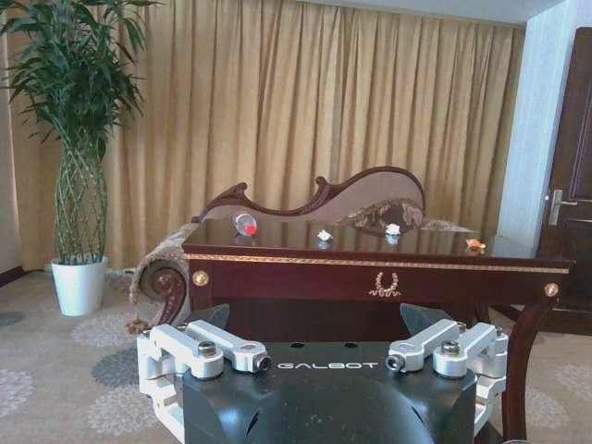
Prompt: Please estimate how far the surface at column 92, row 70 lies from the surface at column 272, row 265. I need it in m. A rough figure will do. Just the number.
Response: 1.9

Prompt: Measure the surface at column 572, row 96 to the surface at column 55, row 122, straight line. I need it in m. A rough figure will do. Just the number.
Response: 3.2

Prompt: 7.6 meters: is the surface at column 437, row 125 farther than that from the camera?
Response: Nope.

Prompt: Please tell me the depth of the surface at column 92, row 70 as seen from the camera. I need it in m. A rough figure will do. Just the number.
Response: 2.1

